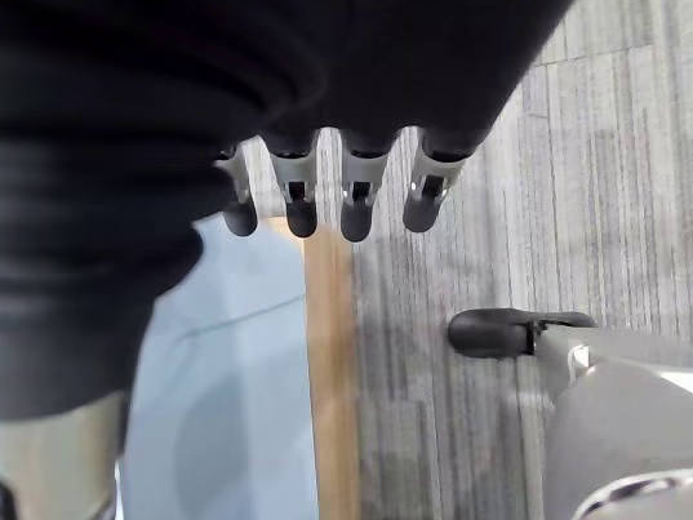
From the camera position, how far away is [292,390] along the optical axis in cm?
38.9

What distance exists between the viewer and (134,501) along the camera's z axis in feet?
0.580

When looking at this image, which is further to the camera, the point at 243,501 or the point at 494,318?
the point at 494,318

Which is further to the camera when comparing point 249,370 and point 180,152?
point 249,370

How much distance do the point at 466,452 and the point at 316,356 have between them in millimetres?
309

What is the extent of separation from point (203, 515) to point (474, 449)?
1.591 feet

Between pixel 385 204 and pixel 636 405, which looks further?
pixel 385 204

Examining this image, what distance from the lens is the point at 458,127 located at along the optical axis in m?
0.105

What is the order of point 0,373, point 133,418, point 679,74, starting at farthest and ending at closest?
point 679,74
point 133,418
point 0,373

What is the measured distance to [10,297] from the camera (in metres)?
0.054

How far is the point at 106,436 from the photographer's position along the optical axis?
0.253 ft

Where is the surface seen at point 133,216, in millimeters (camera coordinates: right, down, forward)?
(-31, -6, 58)

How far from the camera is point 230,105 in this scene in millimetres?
61

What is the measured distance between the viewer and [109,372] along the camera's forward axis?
7.1 cm

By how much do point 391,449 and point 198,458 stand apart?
18.83 inches

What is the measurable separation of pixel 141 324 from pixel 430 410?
2.021 feet

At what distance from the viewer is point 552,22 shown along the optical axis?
7.6 centimetres

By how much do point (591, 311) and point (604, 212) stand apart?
13.4cm

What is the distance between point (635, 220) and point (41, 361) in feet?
2.186

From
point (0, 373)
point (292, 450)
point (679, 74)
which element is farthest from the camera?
point (679, 74)

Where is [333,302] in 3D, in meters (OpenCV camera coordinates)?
(-0.018, 0.058, 0.550)

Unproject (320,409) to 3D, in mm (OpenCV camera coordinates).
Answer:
(-31, 180, 483)

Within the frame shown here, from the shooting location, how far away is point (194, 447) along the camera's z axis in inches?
8.95
